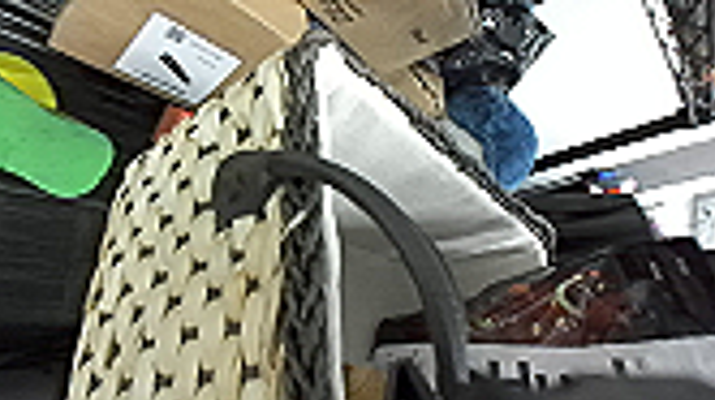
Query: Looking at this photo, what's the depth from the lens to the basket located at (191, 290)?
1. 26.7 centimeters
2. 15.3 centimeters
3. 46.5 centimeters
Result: 2
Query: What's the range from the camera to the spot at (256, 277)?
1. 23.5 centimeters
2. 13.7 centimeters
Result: 2
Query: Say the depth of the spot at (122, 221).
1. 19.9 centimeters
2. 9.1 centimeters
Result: 1
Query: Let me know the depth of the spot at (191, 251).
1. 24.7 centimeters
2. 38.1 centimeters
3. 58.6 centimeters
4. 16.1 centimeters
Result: 4
